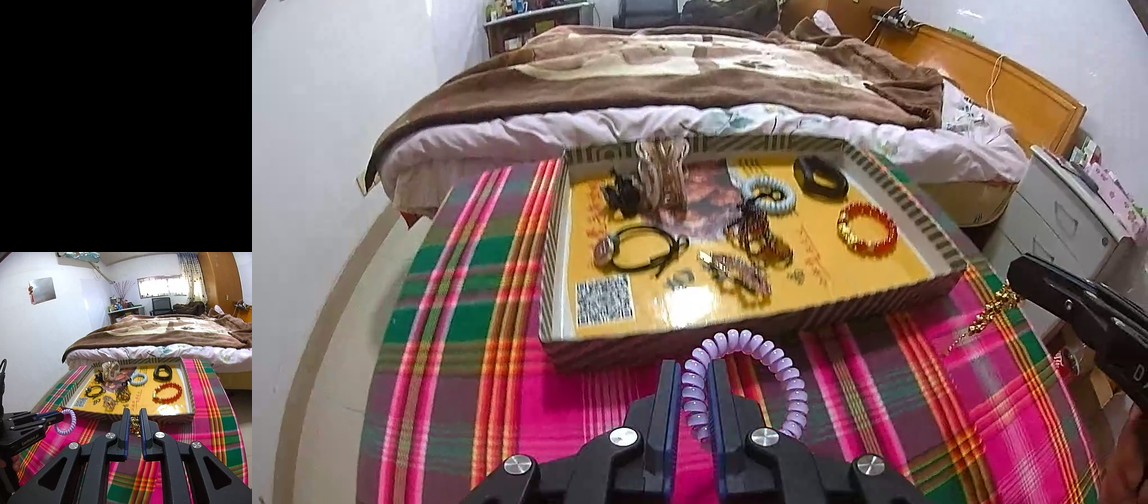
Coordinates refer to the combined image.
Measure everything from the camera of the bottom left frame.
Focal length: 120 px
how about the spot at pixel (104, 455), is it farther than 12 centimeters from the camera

no

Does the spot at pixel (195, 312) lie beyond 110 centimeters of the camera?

yes

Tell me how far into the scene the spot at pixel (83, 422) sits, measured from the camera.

approximately 26.3 centimeters

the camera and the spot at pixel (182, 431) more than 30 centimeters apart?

no

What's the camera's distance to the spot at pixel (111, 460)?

approximately 6.2 centimeters

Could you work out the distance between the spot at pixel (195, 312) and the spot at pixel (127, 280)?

approximately 175.0 centimeters

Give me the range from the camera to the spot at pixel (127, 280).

approximately 218.4 centimeters

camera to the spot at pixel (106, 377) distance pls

approximately 36.6 centimeters

